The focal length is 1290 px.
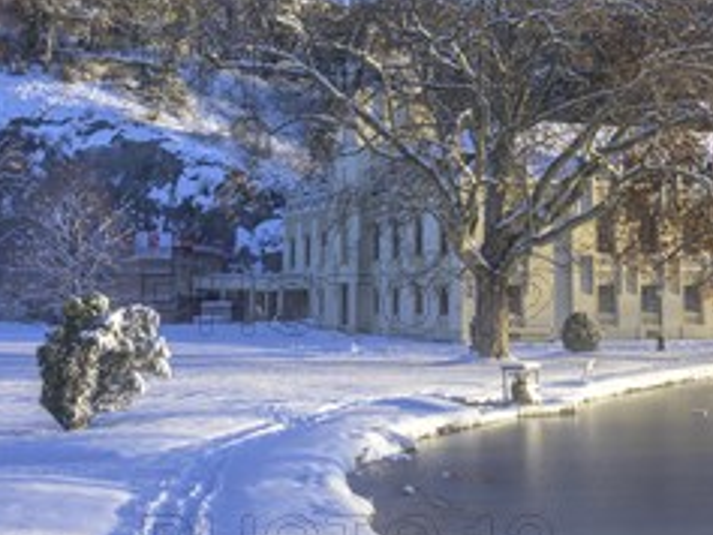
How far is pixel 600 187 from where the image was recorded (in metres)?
49.0

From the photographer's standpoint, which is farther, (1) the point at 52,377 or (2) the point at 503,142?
(2) the point at 503,142

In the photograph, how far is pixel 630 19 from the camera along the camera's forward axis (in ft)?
106

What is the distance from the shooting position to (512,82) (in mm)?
33073

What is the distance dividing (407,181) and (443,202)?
4520 mm

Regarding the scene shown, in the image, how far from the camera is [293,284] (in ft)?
226

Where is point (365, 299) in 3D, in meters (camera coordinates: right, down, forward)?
(0.43, 1.38, 58.50)

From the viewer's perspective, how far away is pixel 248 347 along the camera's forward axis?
43.5 metres

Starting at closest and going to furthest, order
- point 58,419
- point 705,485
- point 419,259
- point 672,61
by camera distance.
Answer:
point 705,485 → point 58,419 → point 672,61 → point 419,259

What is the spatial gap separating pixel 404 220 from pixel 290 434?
107 ft

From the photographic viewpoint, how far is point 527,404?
75.3 ft

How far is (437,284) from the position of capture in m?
49.6

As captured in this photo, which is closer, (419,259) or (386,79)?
(386,79)

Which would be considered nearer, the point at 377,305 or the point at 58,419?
the point at 58,419

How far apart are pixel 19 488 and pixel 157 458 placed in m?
2.88

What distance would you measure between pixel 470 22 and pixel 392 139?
11.6 feet

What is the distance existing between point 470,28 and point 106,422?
16787 mm

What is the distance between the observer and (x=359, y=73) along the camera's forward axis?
112 feet

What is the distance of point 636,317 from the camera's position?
52966 mm

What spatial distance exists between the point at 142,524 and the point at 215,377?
55.4 ft

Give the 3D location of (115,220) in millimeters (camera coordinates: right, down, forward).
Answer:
(-13299, -2652, 72717)

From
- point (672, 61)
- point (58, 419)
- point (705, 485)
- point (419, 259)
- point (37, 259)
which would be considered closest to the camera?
point (705, 485)

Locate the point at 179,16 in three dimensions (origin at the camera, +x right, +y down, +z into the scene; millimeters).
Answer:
(-4023, -5703, 29229)
